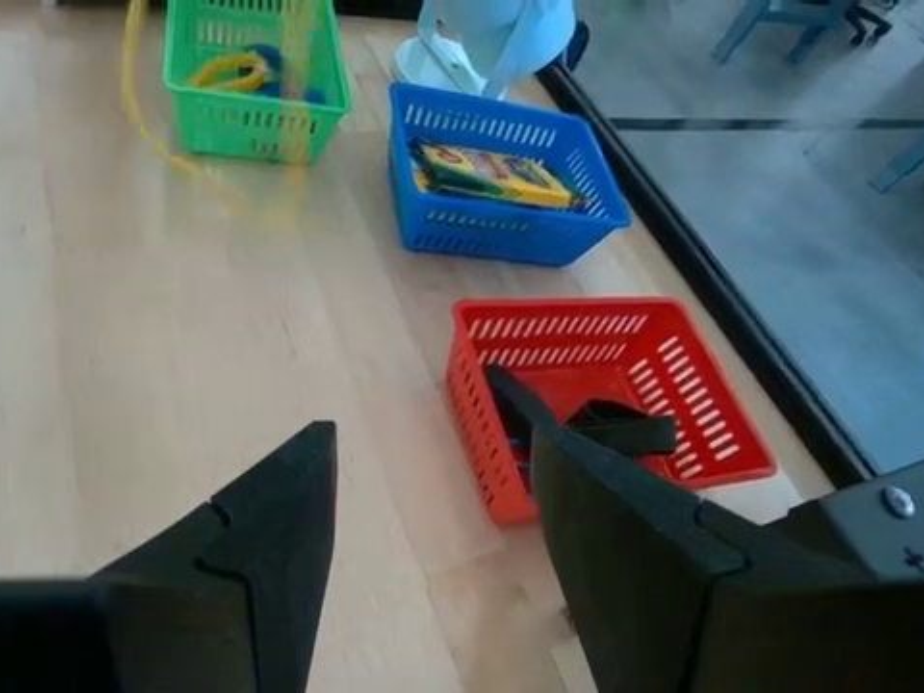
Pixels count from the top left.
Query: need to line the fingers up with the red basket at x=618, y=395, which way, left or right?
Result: right
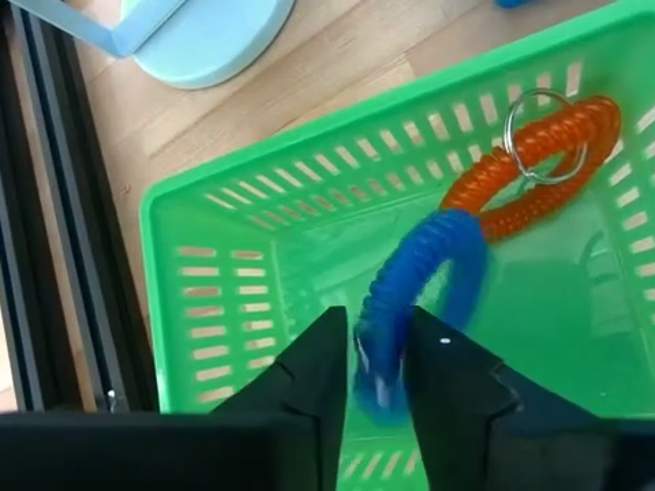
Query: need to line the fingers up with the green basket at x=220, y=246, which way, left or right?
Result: left
